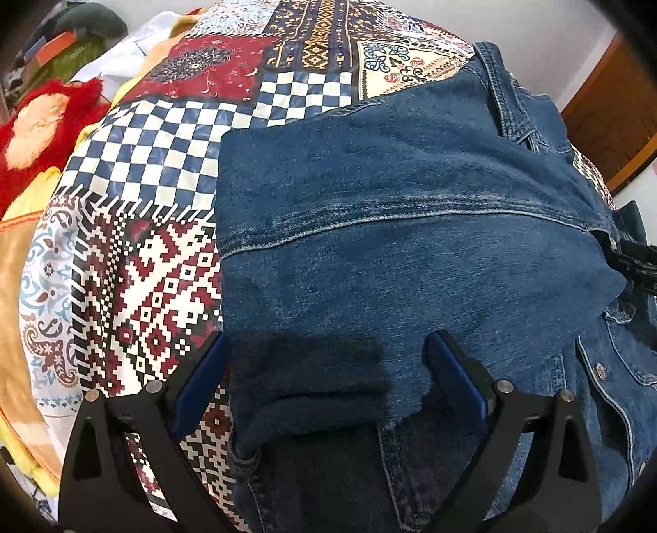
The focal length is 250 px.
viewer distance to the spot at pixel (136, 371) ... 11.2 centimetres
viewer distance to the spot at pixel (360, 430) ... 9.2 centimetres
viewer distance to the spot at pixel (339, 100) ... 18.7 centimetres
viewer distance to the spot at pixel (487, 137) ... 15.0 centimetres
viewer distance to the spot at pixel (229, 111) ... 16.6 centimetres
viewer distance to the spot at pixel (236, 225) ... 12.7 centimetres
